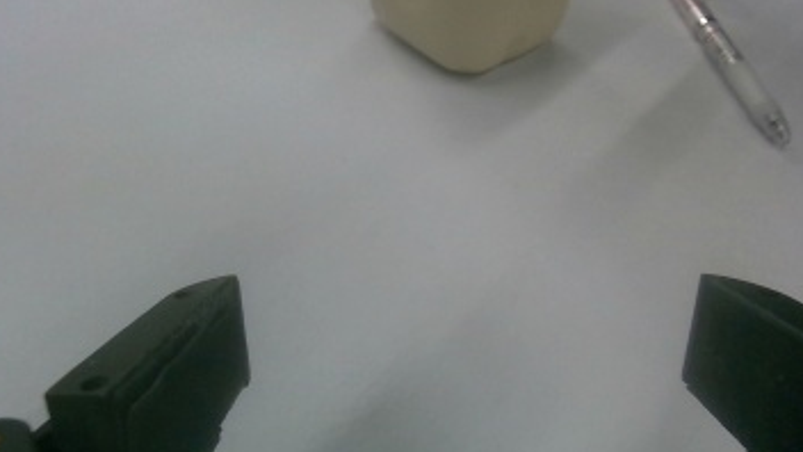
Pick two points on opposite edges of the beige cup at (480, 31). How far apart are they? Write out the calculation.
Physical size ≈ 7.9 cm
Edges: (393, 31), (553, 31)
Size in the image = 553 − 393 = 160 px
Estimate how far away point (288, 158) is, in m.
0.198
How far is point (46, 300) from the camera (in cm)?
15.5
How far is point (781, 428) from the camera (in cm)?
7.2
